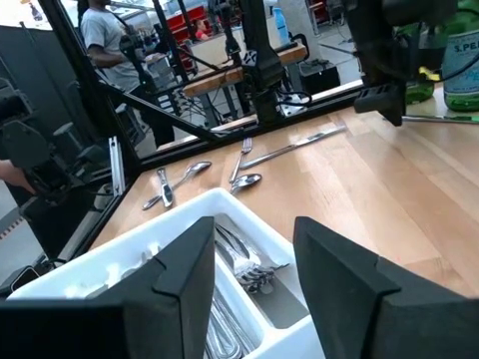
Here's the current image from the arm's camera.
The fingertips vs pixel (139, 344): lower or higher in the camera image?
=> higher
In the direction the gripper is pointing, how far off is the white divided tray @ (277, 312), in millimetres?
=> 138 millimetres
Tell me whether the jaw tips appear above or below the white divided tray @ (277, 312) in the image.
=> above
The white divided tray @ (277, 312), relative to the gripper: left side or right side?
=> right
